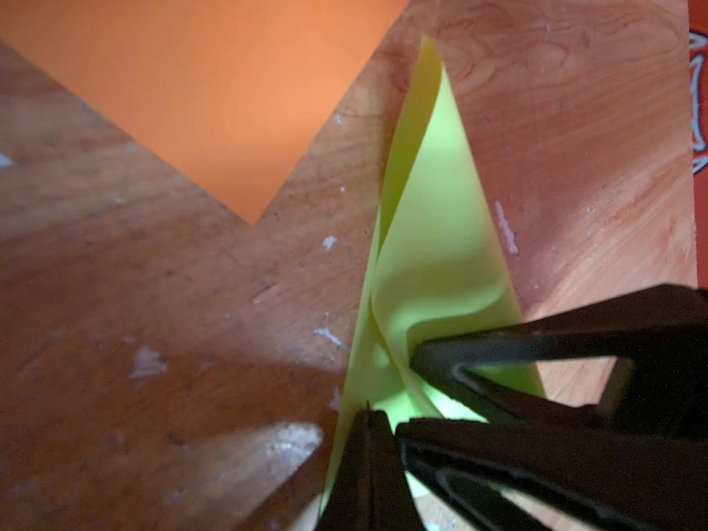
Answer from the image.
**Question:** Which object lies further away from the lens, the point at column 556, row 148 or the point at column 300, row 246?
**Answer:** That would be the point at column 556, row 148.

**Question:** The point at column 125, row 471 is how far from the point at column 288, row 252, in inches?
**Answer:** It's about 2.2 in.

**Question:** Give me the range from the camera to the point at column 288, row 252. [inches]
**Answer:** Around 3.2 in.

